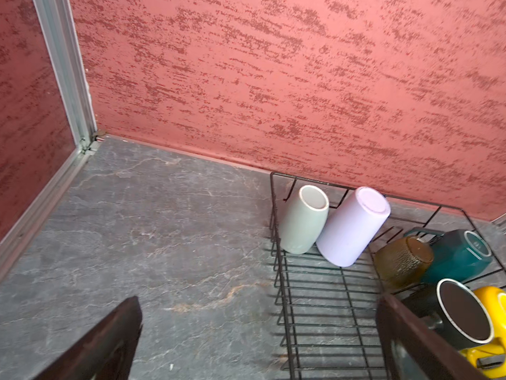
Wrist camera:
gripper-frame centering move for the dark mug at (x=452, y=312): right 273 millimeters; down 222 millimeters
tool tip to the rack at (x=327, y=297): 388 millimeters
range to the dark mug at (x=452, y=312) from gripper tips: 383 millimeters
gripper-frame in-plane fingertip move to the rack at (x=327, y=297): right 129 millimeters; down 289 millimeters
